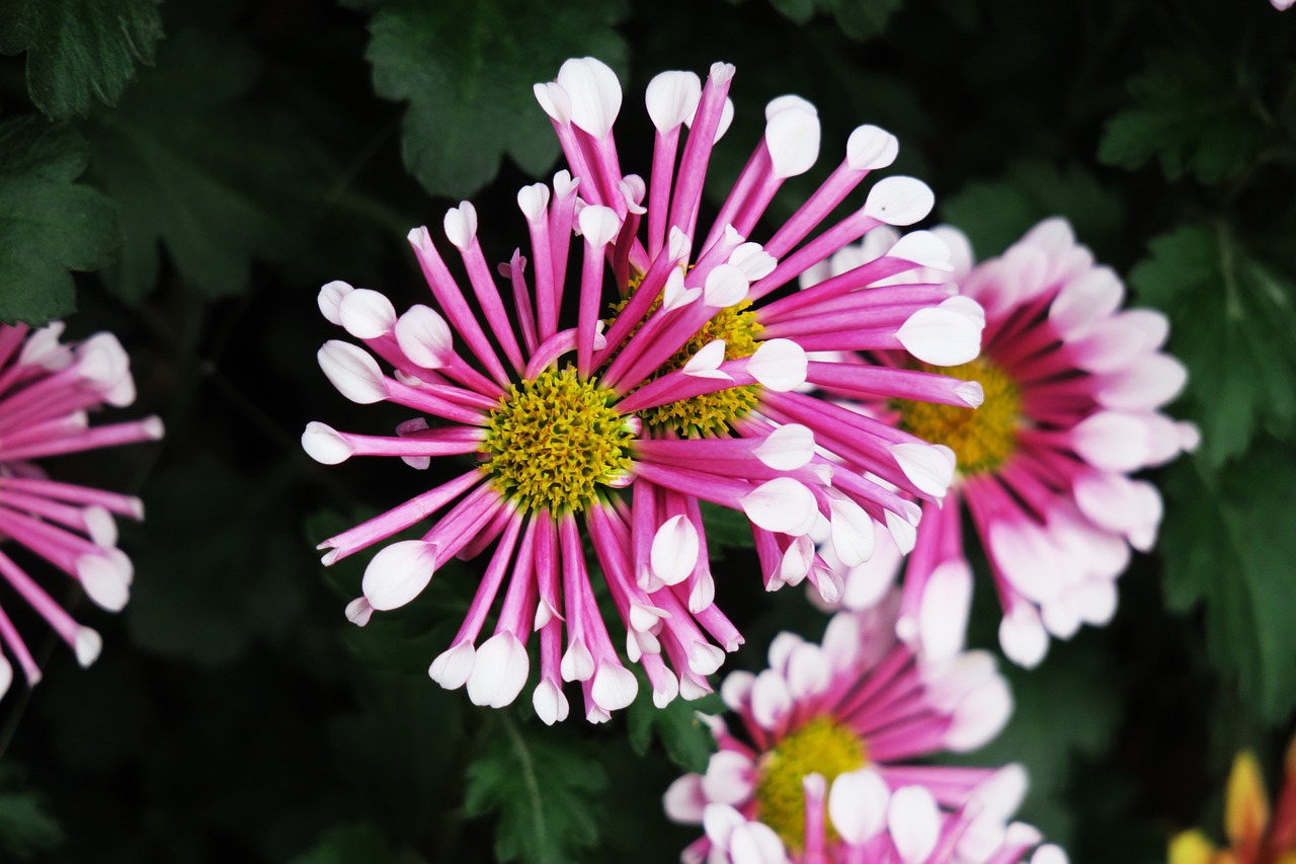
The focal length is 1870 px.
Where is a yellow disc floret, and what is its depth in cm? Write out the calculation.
Position in the image: (556, 443)
Edge pixels: (490, 472), (620, 414)
Apparent size = √((620 - 490)² + (472 - 414)²) = 142 px
True size ≈ 1.9 cm
Depth = focal length · true size / apparent size = 1870 · 1.9 / 142 = 25.0 cm
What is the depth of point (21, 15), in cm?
26.8
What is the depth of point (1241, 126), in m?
0.345
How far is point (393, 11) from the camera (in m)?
0.299
